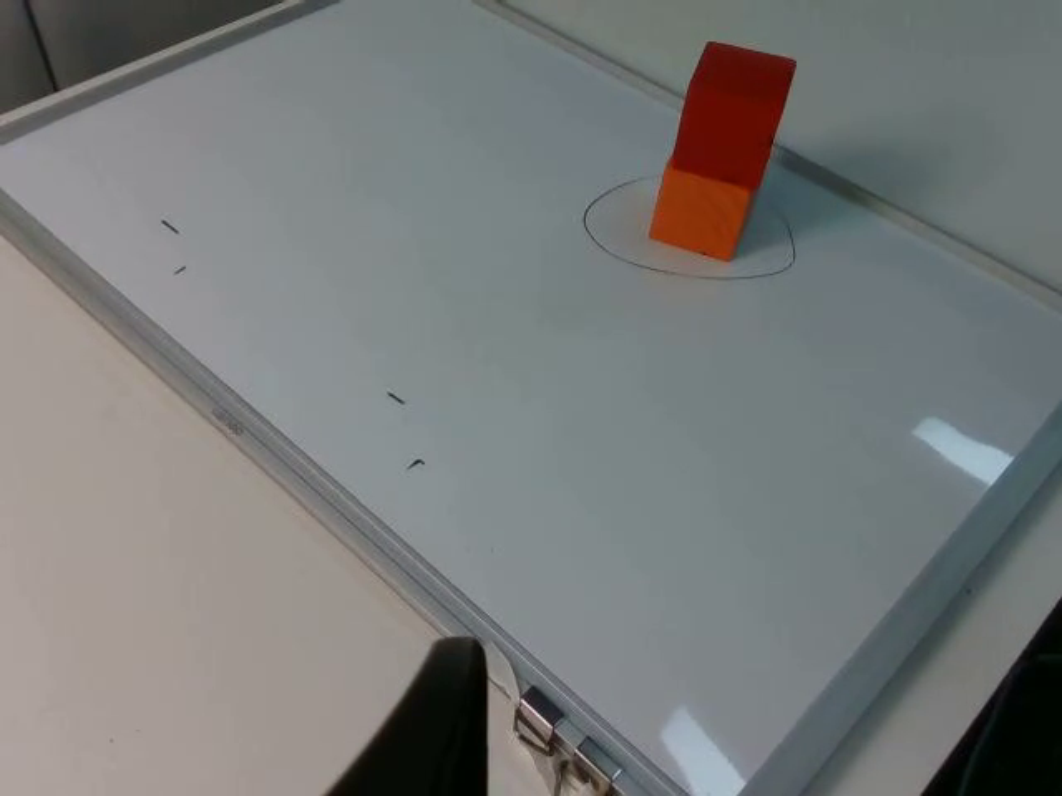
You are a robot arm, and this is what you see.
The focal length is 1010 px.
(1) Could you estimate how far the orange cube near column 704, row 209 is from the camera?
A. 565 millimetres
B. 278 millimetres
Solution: A
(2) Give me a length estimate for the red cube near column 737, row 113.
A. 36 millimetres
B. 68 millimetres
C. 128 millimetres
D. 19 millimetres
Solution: B
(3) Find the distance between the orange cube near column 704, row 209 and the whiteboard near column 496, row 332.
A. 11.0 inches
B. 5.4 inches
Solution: B
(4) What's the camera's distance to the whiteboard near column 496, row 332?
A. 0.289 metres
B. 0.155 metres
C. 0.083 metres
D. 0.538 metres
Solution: D
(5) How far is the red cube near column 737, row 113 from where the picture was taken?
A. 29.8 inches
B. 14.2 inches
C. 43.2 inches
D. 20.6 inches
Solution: D
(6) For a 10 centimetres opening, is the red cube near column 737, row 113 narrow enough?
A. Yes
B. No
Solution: A
